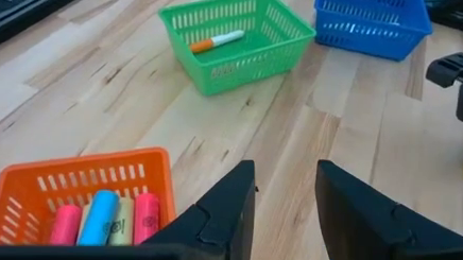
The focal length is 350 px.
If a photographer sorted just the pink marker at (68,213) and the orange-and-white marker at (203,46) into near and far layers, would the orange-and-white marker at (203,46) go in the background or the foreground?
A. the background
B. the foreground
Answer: A
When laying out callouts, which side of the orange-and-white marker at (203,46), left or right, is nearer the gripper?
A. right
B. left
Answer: A
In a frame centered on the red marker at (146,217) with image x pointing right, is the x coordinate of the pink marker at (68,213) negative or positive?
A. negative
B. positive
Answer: A
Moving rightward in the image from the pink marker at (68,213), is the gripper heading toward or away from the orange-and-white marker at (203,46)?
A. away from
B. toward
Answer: B
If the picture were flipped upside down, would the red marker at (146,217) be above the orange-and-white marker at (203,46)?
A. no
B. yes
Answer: B
